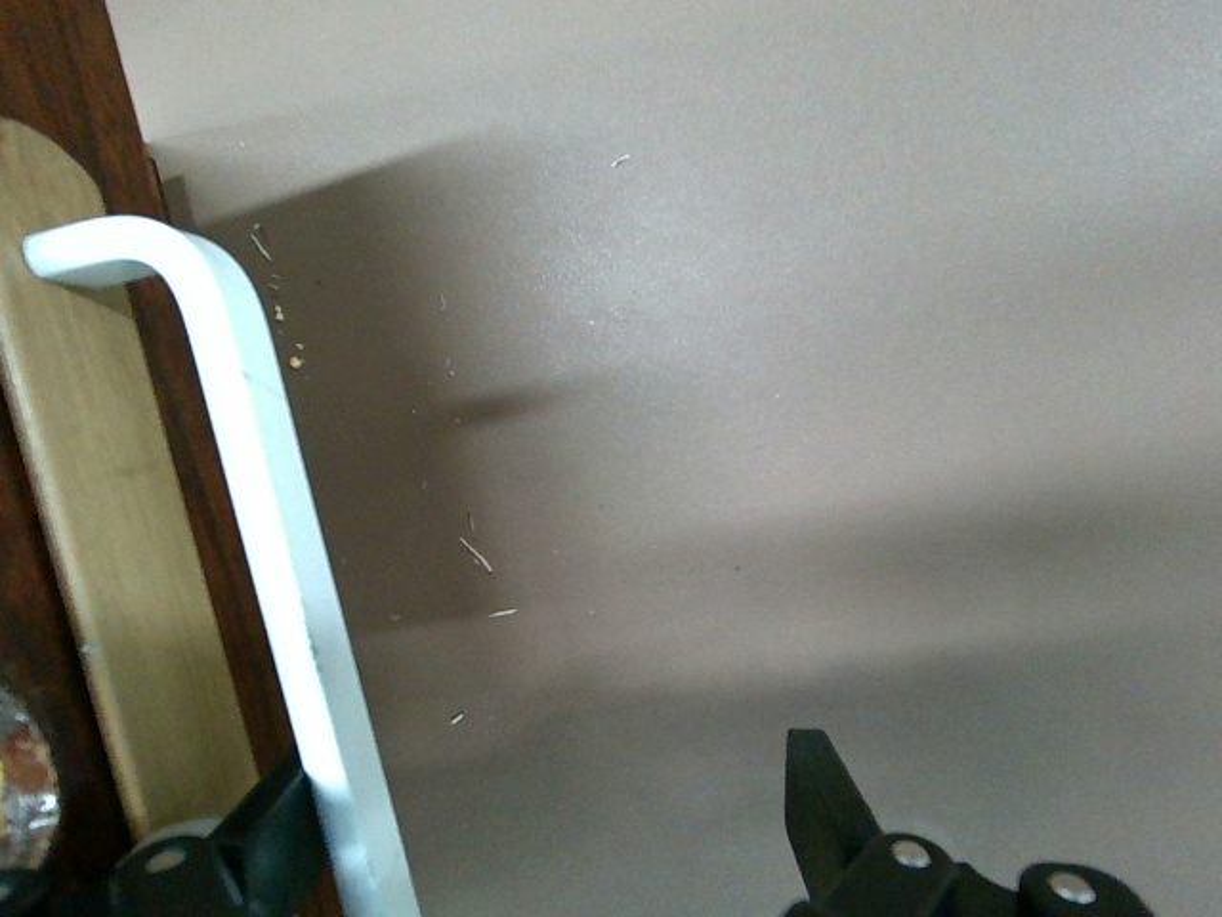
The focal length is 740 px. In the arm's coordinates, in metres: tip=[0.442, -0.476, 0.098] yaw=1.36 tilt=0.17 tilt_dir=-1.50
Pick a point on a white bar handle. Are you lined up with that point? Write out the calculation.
White bar handle: at (107, 249)
Going straight down, the gripper lands at: (636, 600)
Error right in the picture ≈ -0.073 m
Error up in the picture ≈ 0.105 m
Picture right, in the arm's axes = (cos(yaw), sin(yaw)) = (cos(1.36), sin(1.36)) = (0.209, 0.978)
Picture up, in the arm's axes = (-sin(yaw), cos(yaw)) = (-0.978, 0.209)
Move = error right · picture right + error up · picture up = -0.073 · (0.209, 0.978) + 0.105 · (-0.978, 0.209) = (-0.118, -0.049) m
Target = tip + move = (0.442, -0.476) + (-0.118, -0.049) = (0.324, -0.525) m
Distance to move = √((-0.118)² + (-0.049)²) = 0.128 m
Lined up (within 0.02 m)? 0.128 ≥ 0.02, so no
